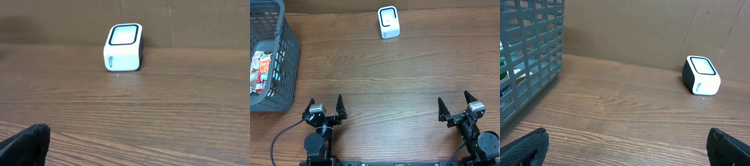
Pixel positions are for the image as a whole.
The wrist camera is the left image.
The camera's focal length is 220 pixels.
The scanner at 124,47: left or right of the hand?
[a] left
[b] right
a

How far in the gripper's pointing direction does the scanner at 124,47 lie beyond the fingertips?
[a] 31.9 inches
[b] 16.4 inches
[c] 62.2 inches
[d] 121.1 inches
b

